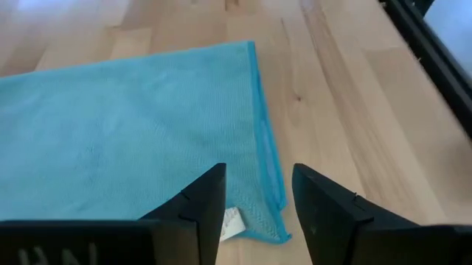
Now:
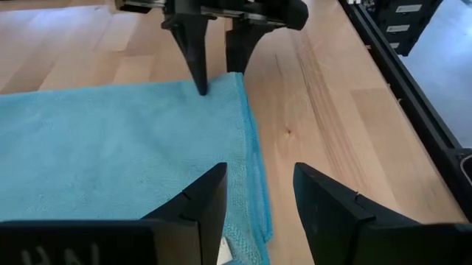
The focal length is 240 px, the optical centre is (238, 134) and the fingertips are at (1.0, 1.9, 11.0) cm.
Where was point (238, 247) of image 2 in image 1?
[251, 217]
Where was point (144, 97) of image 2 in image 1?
[144, 70]
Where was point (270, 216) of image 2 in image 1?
[282, 183]
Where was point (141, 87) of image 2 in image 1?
[141, 61]
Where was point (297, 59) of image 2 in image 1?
[305, 22]
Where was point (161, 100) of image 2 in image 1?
[162, 72]
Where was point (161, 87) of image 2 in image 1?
[162, 59]
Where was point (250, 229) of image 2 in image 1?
[262, 197]
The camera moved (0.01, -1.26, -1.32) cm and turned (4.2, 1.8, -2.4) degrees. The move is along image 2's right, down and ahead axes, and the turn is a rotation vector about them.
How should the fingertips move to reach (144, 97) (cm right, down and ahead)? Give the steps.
Same point in image 1: (144, 70)
Lens distortion: small
Without the rotation = (144, 70) rotated by (-4.2, -1.8, 2.4) degrees = (139, 84)
Parallax in y = 84 − 97 = -13 px
Pixels from centre = 84 − 134 = -50 px
Depth = (focal length × move down − pixels from centre × move ahead) ÷ parallax = (240 × (-1.26) − (-50) × (-1.32)) ÷ (-13) = (-302.4 − 66) ÷ (-13) = -368.4 ÷ (-13) = 28.3 cm
Right of the camera = (x − centre x) × depth ÷ focal length = (144 − 238) × 28.3 ÷ 240 = -11.1 cm
Down from the camera = (y − centre y) × depth ÷ focal length = (97 − 134) × 28.3 ÷ 240 = -4.4 cm
From the fingertips = (right, down, depth) − fingertips = (-11.1, -4.4, 28.3) − (1.0, 1.9, 11.0) = (-12.1, -6.3, 17.3) cm
Would the fingertips close on that exact spot? no
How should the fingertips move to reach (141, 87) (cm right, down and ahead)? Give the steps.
Same point in image 1: (141, 61)
Lens distortion: small, but the point shifts too little to triangulate reliably
Estimated depth ≈ 28.4 cm
Right of the camera = (x − centre x) × depth ÷ focal length = (141 − 238) × 28.4 ÷ 240 = -11.5 cm
Down from the camera = (y − centre y) × depth ÷ focal length = (87 − 134) × 28.4 ÷ 240 = -5.6 cm
From the fingertips = (right, down, depth) − fingertips = (-11.5, -5.6, 28.4) − (1.0, 1.9, 11.0) = (-12.5, -7.5, 17.4) cm
Would the fingertips close on that exact spot? no
